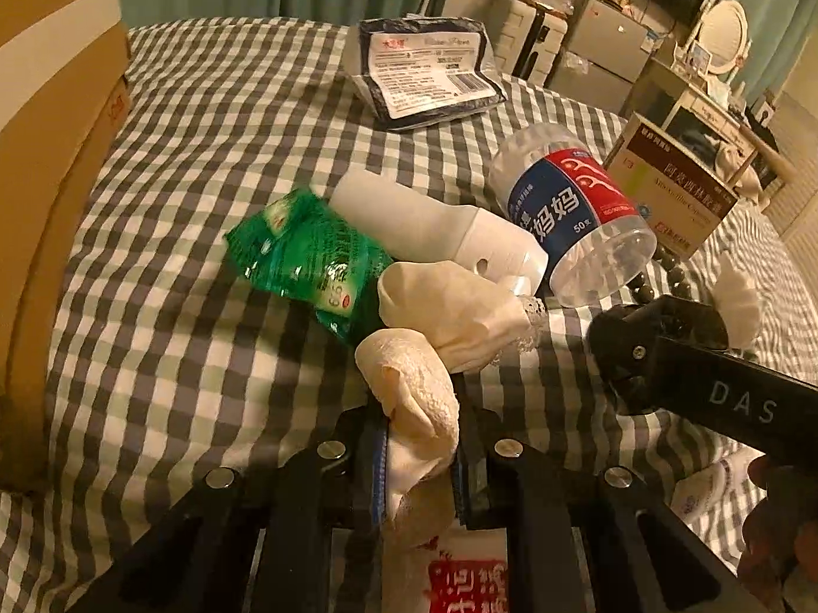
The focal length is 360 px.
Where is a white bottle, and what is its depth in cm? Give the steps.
Position in the image: (430, 227)
Endpoints: (330, 198), (545, 269)
Apparent size = √((545 - 330)² + (269 - 198)²) = 226 px
Physical size ≈ 9.4 cm
Distance from the camera = focal length · physical size / apparent size = 360 · 9.4 / 226 = 15.0 cm
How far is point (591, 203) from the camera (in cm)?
14.1
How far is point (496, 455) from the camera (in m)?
0.07
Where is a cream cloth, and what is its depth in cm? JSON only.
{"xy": [424, 410], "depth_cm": 8.6}
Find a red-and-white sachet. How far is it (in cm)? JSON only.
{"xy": [465, 593], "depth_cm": 8.1}
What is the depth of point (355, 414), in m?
0.09
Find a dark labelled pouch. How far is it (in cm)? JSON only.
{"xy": [430, 73], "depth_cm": 22.9}
